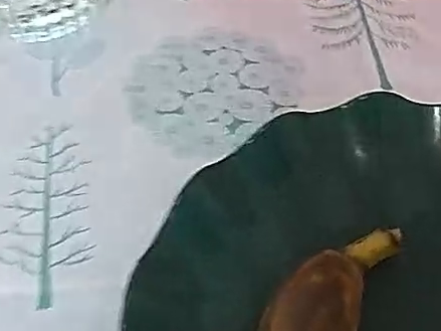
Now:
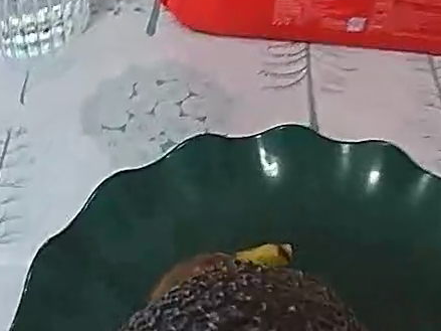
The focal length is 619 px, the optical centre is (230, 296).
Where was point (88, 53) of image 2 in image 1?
[120, 28]
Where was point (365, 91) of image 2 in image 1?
[428, 40]
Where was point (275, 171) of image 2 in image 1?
[367, 147]
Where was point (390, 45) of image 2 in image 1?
out of view
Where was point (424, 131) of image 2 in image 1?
out of view
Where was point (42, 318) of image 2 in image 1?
out of view
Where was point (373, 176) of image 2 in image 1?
out of view
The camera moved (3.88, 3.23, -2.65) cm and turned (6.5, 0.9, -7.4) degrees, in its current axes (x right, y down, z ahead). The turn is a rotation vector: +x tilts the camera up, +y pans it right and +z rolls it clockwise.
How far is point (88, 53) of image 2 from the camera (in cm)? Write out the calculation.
In image 1: (120, 28)
Lens distortion: too large to triangulate
Estimated depth ≈ 35.6 cm
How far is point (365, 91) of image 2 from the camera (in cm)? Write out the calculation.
In image 1: (428, 40)
Lens distortion: too large to triangulate
Estimated depth ≈ 35.2 cm
